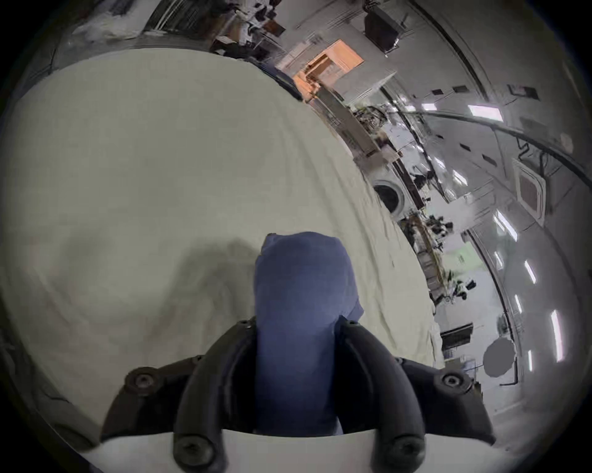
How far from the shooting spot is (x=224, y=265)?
167 millimetres

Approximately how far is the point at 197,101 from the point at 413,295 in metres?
1.01

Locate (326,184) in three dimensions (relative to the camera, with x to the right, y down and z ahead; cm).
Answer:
(7.5, -12.8, 41.2)

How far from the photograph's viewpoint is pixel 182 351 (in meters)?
0.11

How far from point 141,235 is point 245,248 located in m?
0.11

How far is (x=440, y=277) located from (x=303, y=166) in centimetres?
260.9

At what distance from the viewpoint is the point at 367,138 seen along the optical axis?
1.30m

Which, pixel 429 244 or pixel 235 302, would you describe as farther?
pixel 429 244

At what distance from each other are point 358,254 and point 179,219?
356 mm

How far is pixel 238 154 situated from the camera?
0.776 ft

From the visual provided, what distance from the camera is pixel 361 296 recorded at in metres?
0.33

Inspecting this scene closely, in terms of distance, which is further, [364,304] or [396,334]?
[396,334]

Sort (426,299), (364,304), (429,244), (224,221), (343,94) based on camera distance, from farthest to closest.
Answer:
(343,94)
(429,244)
(426,299)
(364,304)
(224,221)

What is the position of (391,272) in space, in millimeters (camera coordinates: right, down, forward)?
(324, 122, 539)

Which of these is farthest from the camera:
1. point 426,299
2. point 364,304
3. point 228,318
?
point 426,299

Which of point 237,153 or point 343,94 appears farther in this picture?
point 343,94

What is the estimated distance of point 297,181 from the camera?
0.32 meters

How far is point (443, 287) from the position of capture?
197.9cm

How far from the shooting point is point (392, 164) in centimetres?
130.1

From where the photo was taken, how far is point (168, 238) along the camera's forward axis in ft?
0.44

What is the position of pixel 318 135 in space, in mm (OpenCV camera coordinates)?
(83, -381, 581)

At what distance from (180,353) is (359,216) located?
0.51m

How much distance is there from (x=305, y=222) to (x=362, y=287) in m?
0.19
